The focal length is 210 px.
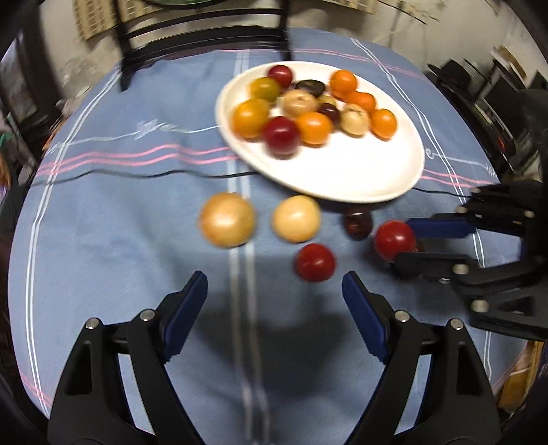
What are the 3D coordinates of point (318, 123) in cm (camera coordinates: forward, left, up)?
(19.5, -4.5, 9.5)

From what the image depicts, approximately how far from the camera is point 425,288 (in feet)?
0.54

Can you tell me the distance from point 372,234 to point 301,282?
8.4 cm

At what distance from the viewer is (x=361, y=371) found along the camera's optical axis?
12.9 centimetres

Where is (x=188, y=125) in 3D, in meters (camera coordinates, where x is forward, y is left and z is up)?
(0.229, 0.106, 0.114)

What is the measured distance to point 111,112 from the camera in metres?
0.24

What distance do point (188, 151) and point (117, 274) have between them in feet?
0.48

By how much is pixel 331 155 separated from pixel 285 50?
0.28 meters

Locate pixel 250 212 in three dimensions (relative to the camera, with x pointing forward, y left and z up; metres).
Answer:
(0.166, 0.018, 0.003)

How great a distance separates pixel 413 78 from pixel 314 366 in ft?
1.93

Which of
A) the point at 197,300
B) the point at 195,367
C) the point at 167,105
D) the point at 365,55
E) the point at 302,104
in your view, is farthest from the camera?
the point at 365,55

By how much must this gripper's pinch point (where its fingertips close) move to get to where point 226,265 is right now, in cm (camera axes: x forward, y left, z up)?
(3.6, 3.8, -0.5)

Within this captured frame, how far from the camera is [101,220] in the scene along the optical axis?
0.17m

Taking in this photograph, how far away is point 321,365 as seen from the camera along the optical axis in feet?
0.44

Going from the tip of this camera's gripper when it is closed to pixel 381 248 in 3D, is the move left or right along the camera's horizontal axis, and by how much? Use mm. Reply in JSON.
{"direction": "right", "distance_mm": 76}

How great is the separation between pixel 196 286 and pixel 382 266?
0.16 metres

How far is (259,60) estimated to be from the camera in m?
0.33

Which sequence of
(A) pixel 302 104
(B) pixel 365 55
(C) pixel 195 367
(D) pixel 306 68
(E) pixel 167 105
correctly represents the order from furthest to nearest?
(B) pixel 365 55, (D) pixel 306 68, (E) pixel 167 105, (A) pixel 302 104, (C) pixel 195 367

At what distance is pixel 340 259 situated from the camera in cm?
17.6

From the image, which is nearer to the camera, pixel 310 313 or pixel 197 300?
pixel 197 300

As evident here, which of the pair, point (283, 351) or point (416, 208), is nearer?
point (283, 351)

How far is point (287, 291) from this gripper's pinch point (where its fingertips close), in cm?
4.1

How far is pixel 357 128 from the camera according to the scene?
217 mm

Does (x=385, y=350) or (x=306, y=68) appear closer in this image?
(x=385, y=350)

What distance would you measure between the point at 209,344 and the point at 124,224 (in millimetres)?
136

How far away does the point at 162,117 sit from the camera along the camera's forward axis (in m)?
0.23

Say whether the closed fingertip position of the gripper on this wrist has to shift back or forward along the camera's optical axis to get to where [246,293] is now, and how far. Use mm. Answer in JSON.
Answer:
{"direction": "forward", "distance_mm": 27}
